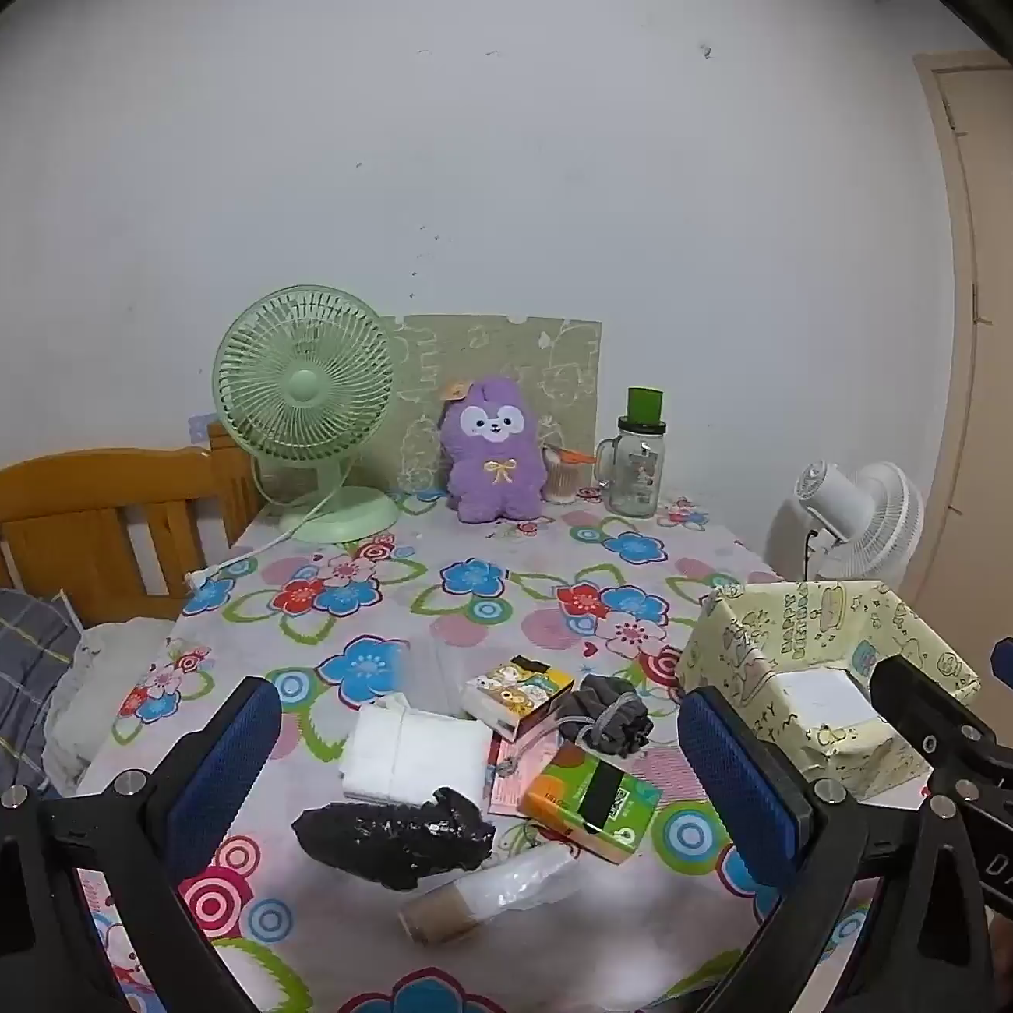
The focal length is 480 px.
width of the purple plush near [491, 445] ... 12.9 centimetres
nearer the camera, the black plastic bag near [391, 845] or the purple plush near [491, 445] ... the black plastic bag
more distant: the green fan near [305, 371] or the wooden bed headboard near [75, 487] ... the wooden bed headboard
